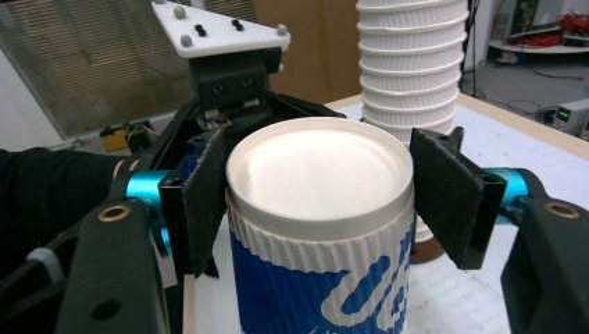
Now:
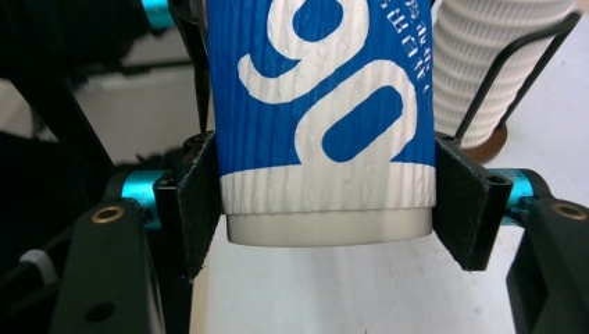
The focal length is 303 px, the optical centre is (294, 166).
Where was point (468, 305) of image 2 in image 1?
out of view
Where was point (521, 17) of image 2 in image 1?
hidden
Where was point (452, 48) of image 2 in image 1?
hidden
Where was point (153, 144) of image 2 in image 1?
hidden
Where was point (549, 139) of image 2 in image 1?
hidden
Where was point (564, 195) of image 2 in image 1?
hidden
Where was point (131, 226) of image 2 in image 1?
on the gripper
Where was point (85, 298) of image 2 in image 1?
on the gripper
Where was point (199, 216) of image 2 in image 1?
on the gripper
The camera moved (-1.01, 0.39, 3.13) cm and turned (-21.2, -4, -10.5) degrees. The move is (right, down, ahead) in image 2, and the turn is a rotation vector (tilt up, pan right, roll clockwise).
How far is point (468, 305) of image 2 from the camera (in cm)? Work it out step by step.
Match in image 1: out of view, so can't triangulate
Depth ≈ 20.9 cm
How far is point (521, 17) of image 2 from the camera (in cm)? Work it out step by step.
Match in image 1: hidden, so can't triangulate
Depth ≈ 18.2 cm
